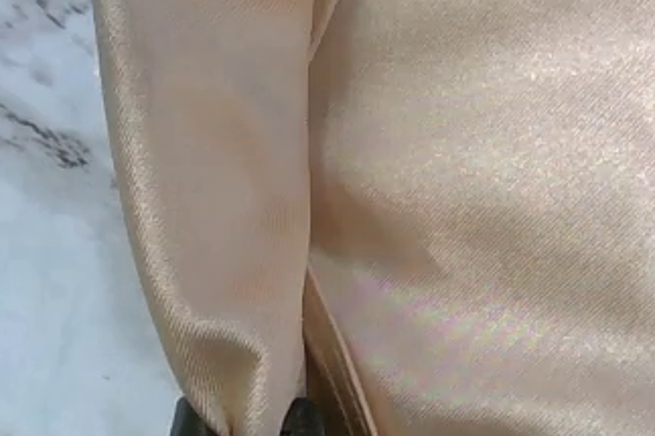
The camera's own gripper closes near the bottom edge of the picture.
(1) Give the distance from the end effector fingertips to the cloth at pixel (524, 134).
1: 10.6 cm 2: 16.5 cm 3: 4.4 cm 4: 6.9 cm
Solution: 4
